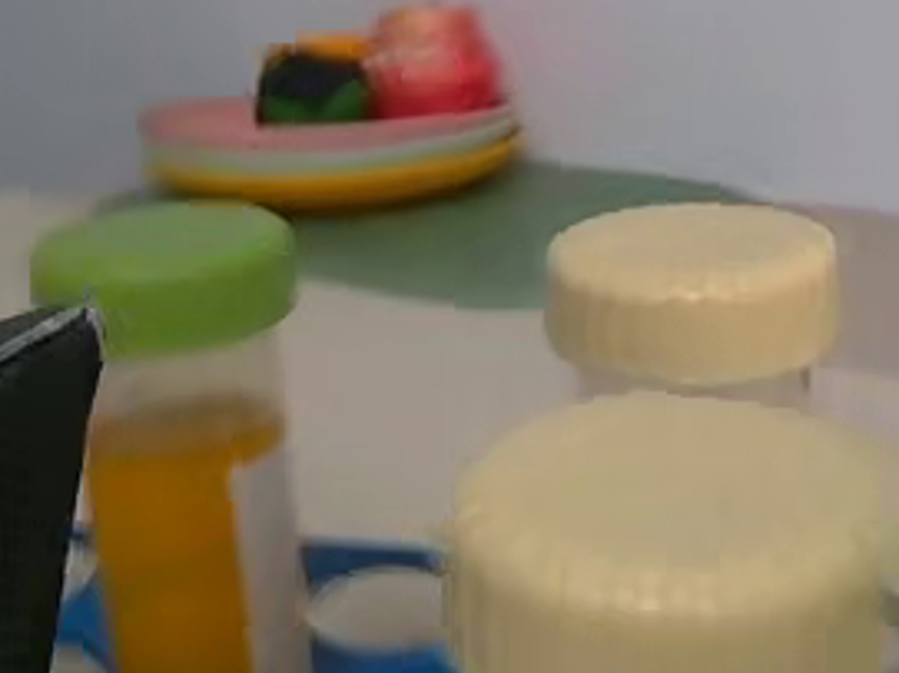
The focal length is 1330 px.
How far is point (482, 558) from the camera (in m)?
0.087
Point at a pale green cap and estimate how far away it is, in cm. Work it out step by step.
Pixel: (184, 280)
Edge pixels: (35, 295), (292, 263)
Apparent size = √((292 - 35)² + (295 - 263)²) = 259 px
Real size ≈ 3.2 cm
Depth = focal length × real size / apparent size = 1330 × 3.2 / 259 = 16.4 cm
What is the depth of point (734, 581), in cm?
8.0
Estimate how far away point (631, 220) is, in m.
0.159
